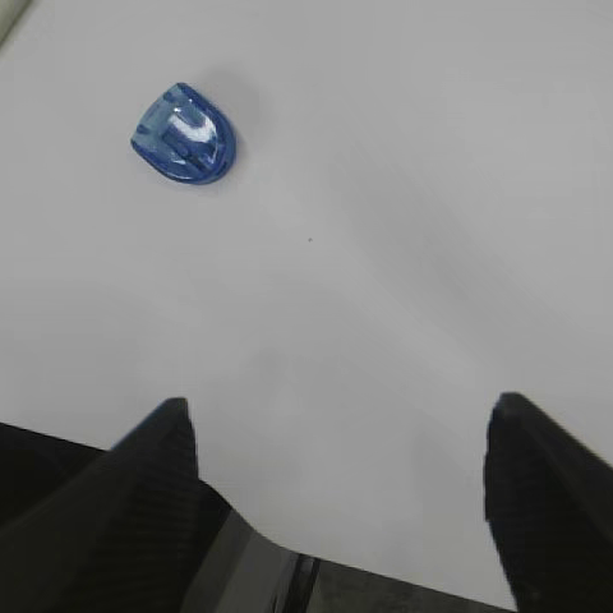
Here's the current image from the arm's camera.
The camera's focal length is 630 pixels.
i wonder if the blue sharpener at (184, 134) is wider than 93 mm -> No
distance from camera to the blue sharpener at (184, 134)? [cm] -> Close to 26.7 cm.
